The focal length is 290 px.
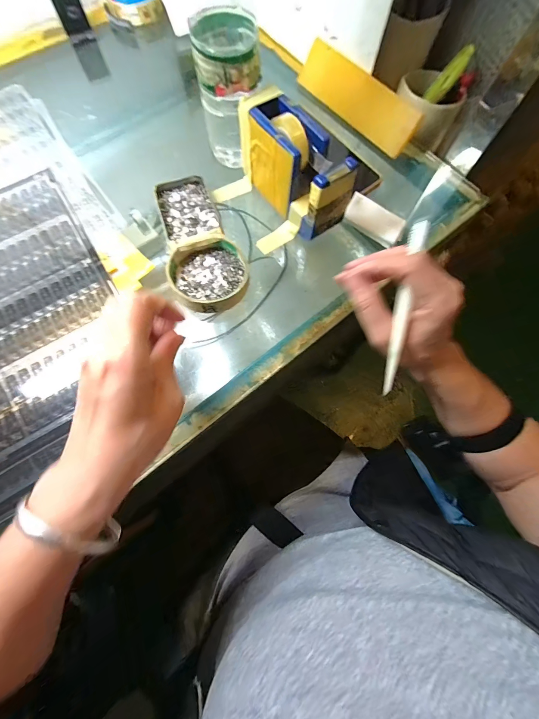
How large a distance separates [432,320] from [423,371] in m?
0.066

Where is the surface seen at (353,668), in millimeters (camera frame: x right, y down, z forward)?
(50, 183, 174)

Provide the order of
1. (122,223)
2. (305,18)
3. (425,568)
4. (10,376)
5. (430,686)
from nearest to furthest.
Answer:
(430,686) → (425,568) → (10,376) → (122,223) → (305,18)

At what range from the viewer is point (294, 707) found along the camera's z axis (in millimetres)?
164

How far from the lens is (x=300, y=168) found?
0.934 ft

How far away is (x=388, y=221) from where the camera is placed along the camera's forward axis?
0.335 meters

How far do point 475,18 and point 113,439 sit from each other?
593 millimetres

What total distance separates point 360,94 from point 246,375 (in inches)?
15.97

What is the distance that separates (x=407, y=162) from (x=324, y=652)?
1.675ft

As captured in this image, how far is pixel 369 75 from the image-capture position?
0.370 meters

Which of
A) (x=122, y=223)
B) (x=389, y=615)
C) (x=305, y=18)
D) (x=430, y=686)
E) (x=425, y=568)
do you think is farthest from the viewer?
(x=305, y=18)

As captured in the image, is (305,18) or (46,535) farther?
(305,18)

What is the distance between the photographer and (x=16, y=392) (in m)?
0.274

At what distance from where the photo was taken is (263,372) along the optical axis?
0.295m

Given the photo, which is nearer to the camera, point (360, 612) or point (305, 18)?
point (360, 612)

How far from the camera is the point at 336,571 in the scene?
22.7 centimetres

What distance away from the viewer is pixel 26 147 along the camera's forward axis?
1.203 ft

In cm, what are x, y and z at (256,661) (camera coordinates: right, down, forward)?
(-0.8, 19.5, 19.0)

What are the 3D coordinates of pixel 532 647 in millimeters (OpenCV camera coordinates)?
(136, 149, 152)

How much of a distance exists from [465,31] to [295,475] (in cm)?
61.7

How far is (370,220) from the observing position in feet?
1.091

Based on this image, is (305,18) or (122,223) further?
(305,18)

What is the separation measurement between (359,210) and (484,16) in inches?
10.83
